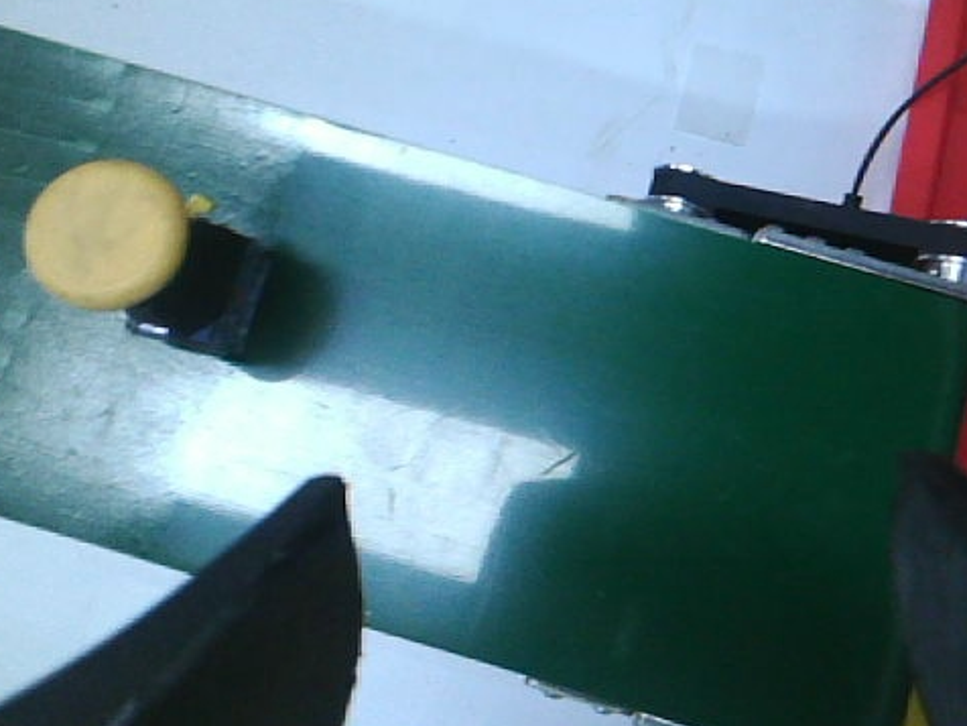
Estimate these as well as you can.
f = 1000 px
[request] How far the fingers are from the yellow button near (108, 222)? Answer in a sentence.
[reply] The Euclidean distance from the gripper fingertips to the yellow button near (108, 222) is 0.169m.
